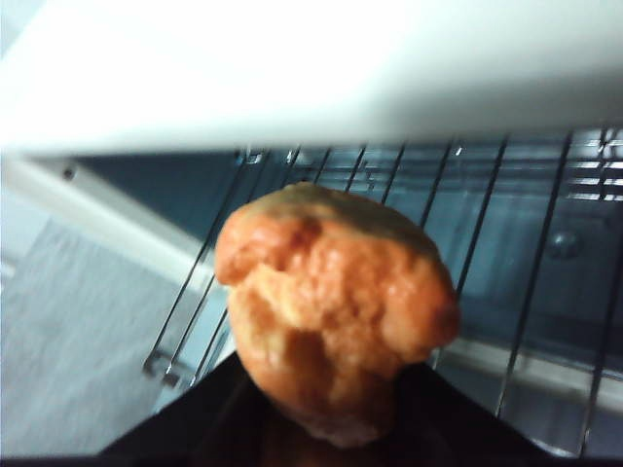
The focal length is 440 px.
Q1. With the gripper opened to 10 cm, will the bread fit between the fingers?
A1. Yes.

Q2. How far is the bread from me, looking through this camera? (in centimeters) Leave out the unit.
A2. 7.8

